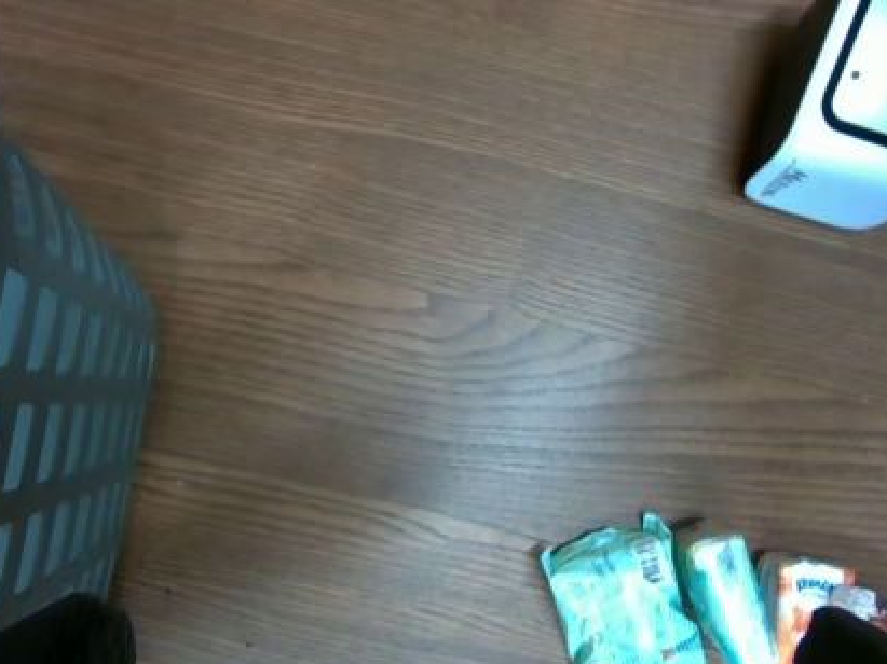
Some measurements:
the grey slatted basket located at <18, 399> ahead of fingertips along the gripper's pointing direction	10.7 cm
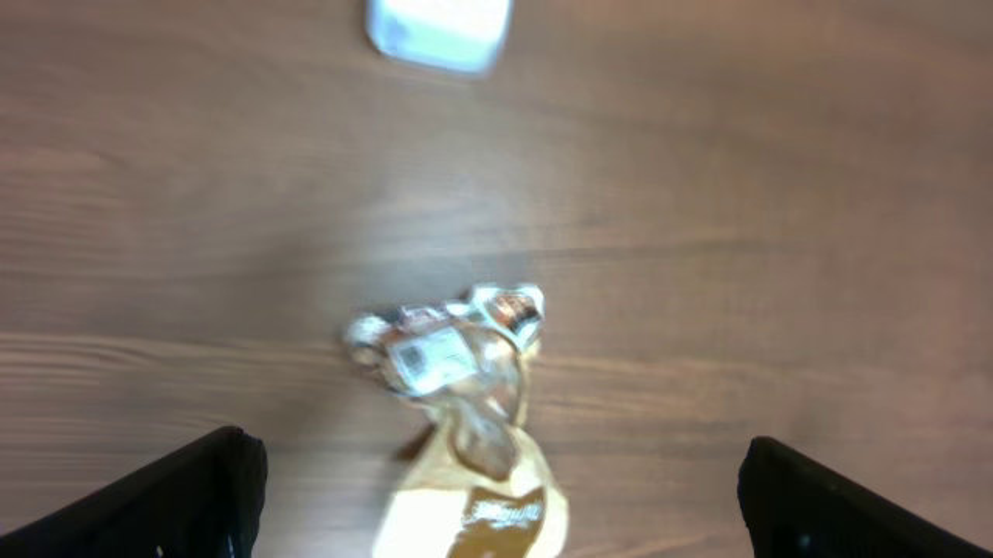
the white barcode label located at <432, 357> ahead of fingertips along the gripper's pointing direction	23.3 cm
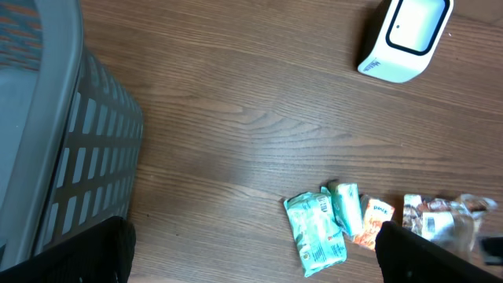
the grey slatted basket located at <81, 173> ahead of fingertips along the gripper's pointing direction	8.5 cm
